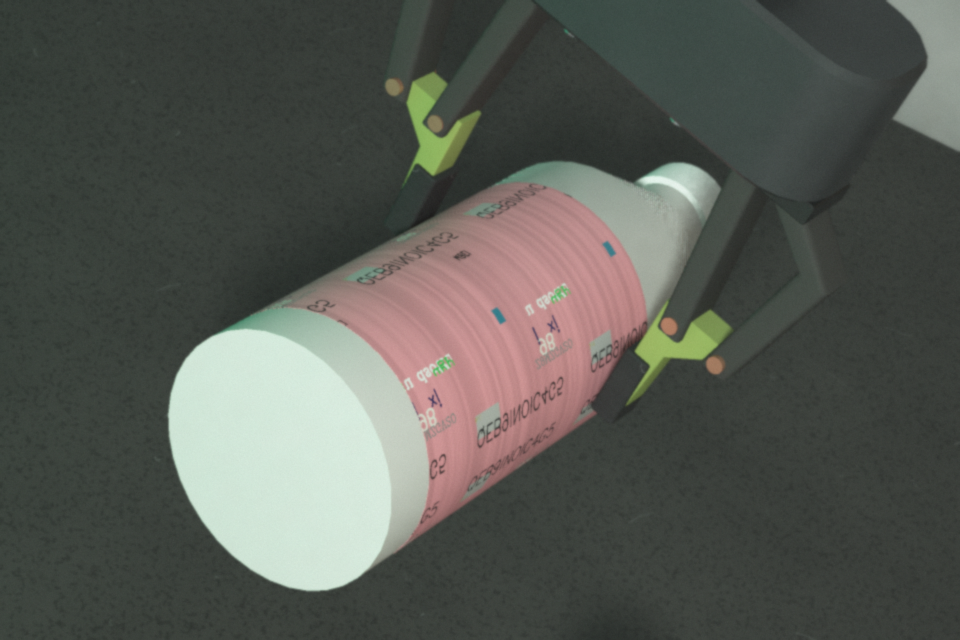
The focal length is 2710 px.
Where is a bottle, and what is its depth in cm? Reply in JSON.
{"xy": [426, 367], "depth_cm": 63.5}
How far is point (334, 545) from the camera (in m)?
0.637
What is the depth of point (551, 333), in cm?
67.1
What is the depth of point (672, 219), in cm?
74.0
